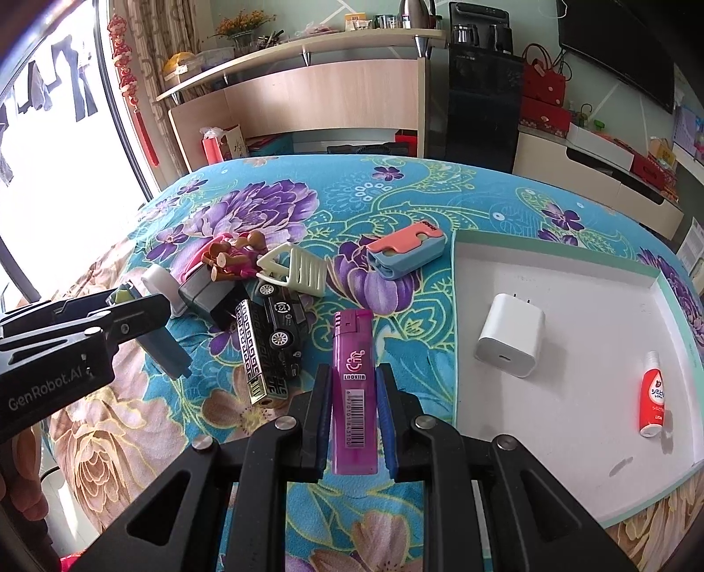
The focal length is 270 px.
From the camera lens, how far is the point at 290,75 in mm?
1048

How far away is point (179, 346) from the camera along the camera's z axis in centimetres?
14.6

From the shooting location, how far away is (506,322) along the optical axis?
14.9cm

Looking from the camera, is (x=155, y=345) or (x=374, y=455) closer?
(x=374, y=455)

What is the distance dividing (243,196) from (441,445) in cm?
39.2

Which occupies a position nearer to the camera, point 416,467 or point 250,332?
point 416,467

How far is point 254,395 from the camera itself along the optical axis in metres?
0.148

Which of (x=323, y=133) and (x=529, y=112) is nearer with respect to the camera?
(x=529, y=112)

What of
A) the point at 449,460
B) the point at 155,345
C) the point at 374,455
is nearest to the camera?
the point at 449,460

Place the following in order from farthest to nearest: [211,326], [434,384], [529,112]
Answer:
1. [529,112]
2. [211,326]
3. [434,384]

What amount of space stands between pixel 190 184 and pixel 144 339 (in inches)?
17.58

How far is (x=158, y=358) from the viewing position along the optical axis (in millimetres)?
132

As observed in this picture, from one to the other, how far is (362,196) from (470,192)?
0.445 feet

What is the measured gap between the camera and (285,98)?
1.168 meters

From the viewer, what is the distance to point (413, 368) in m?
0.169

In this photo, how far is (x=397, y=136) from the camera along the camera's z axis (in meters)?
1.239

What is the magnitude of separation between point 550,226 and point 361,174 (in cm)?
25.7

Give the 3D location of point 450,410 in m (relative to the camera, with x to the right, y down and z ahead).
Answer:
(0.061, 0.066, 0.147)

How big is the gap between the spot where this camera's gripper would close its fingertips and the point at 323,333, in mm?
69

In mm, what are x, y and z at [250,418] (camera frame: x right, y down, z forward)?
(-65, 75, 155)

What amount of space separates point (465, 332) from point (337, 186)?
9.80 inches

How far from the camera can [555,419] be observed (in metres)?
0.125

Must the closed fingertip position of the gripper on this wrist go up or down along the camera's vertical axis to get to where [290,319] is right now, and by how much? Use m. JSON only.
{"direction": "up", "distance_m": 0.026}

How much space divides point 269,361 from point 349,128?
162.8cm

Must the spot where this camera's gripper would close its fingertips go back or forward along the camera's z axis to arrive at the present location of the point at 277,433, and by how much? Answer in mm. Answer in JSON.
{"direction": "back", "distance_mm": 57}

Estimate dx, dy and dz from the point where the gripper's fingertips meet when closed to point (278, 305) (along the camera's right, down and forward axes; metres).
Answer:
(-0.049, -0.035, 0.047)

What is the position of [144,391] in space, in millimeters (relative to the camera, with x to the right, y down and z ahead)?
(-171, 73, 166)
